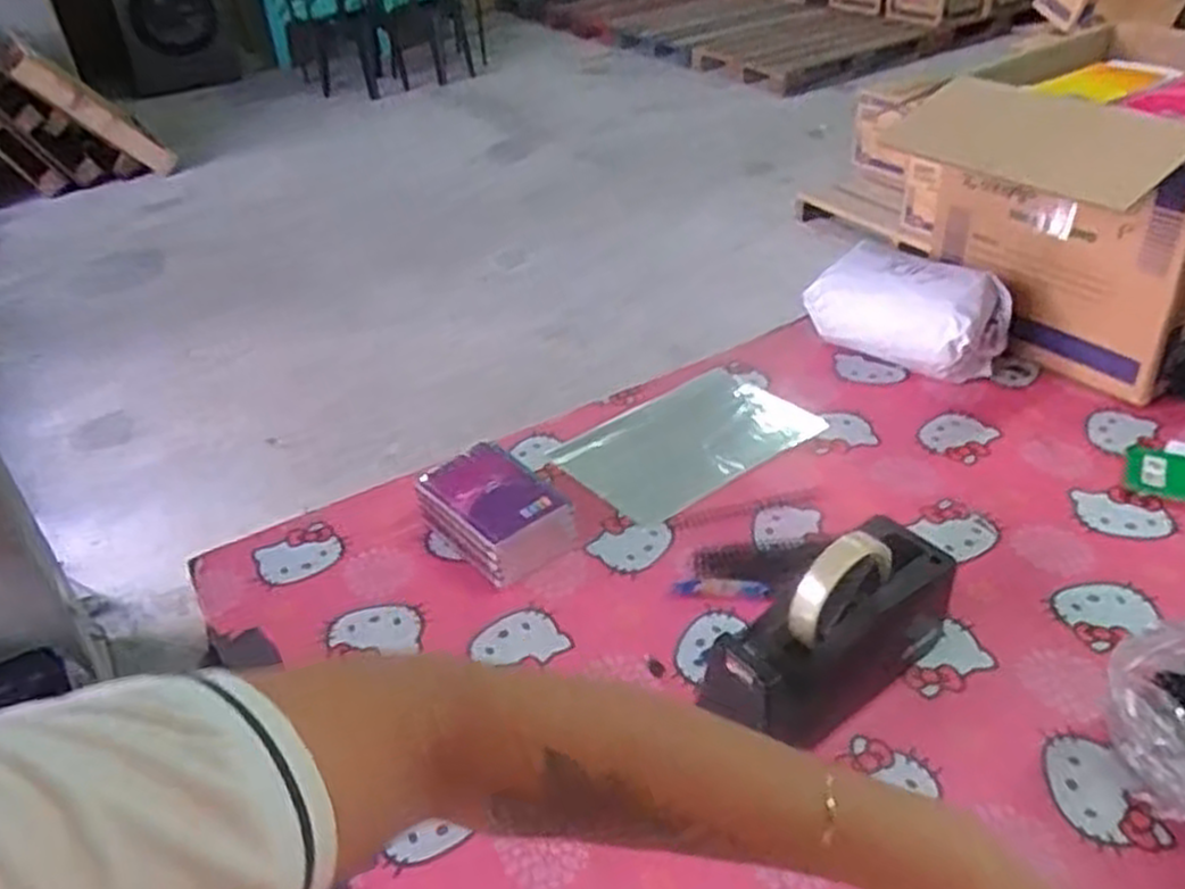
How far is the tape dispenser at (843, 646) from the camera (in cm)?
65.7
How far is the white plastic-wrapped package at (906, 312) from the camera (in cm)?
103.9
